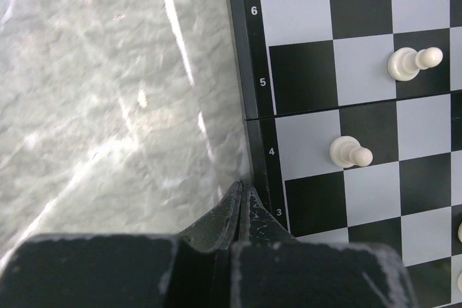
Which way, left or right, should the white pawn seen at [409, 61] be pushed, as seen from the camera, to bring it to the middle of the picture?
left

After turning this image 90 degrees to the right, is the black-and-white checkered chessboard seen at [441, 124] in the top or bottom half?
bottom

